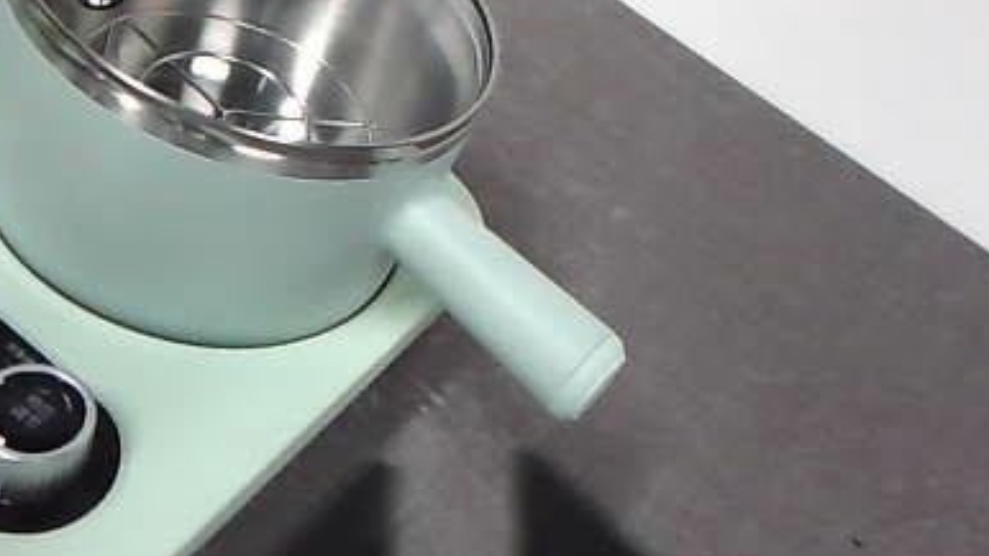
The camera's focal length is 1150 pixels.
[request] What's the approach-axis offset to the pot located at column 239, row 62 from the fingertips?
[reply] 29.5 centimeters along the approach axis.
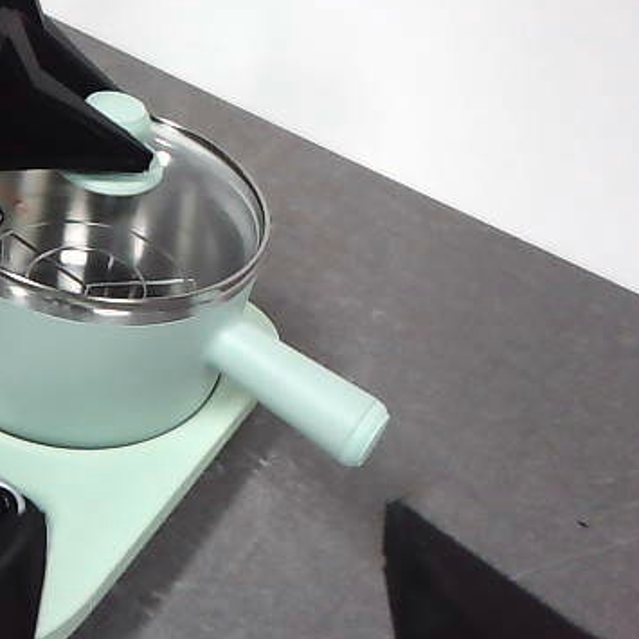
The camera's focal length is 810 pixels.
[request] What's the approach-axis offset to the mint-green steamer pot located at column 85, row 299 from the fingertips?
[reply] 19.2 centimeters along the approach axis.
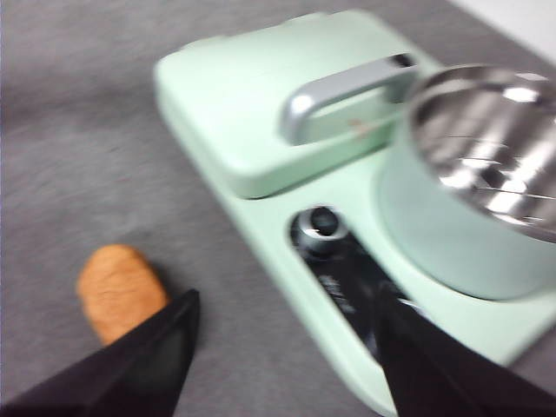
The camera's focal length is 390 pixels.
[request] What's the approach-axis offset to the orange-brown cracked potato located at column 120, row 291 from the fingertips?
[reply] 12.4 centimeters along the approach axis.
